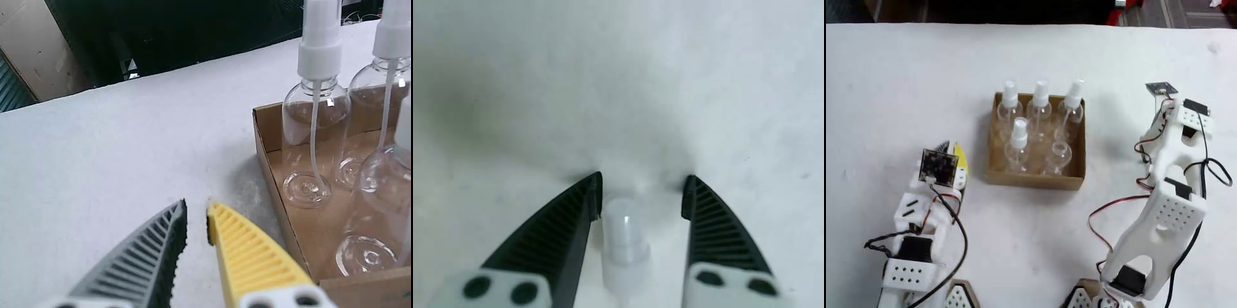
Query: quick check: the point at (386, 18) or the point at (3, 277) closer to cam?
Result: the point at (386, 18)
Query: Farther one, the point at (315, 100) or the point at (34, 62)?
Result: the point at (34, 62)
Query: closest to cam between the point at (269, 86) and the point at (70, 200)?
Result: the point at (70, 200)
